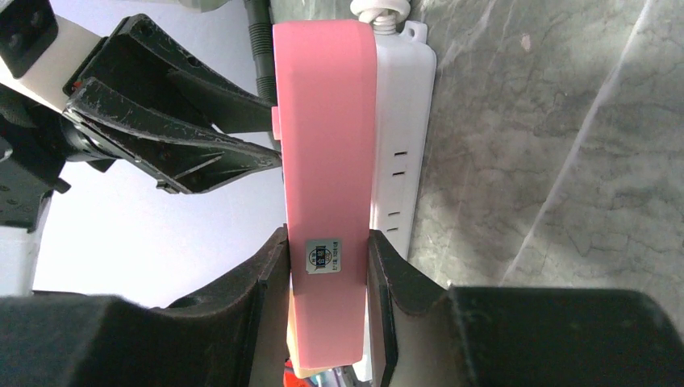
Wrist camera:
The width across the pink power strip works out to 2.9 centimetres.
